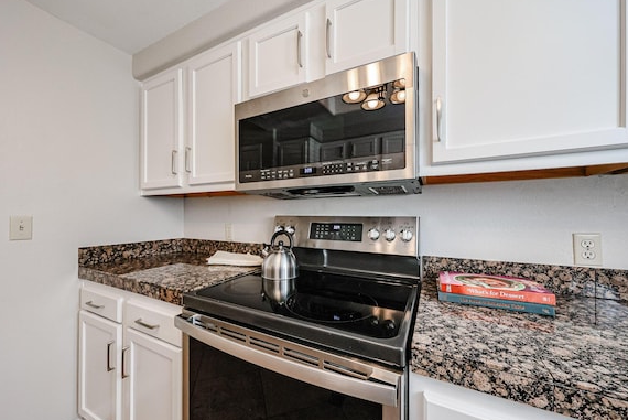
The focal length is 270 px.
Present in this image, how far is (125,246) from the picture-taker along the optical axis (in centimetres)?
167

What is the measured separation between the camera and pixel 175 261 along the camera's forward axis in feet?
5.27

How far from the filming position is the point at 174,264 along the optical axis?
1537mm

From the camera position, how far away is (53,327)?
4.41ft

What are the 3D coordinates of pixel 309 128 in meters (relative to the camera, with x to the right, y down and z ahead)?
(-0.02, -0.31, 1.06)

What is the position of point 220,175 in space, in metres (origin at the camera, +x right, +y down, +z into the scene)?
(-0.49, -0.17, 1.39)

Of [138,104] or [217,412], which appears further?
[138,104]

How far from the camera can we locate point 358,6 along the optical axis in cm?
105

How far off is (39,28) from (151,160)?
78cm

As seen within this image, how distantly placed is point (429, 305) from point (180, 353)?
0.93 metres

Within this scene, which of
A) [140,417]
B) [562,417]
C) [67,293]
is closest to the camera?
[562,417]

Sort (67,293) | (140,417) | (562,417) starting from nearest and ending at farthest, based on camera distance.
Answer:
(562,417), (140,417), (67,293)

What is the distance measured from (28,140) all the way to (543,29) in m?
2.11

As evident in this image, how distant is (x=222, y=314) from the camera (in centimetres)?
86

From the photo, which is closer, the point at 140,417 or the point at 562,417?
the point at 562,417

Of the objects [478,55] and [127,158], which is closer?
[478,55]

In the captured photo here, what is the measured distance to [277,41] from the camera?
1.23 metres

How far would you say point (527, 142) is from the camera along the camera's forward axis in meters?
0.79

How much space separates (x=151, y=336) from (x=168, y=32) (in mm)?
1622

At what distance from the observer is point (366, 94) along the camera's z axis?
95 centimetres

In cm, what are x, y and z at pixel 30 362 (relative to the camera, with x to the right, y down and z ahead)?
(-140, 75, 125)

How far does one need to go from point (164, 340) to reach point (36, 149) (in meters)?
1.18

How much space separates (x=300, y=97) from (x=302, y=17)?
0.38m
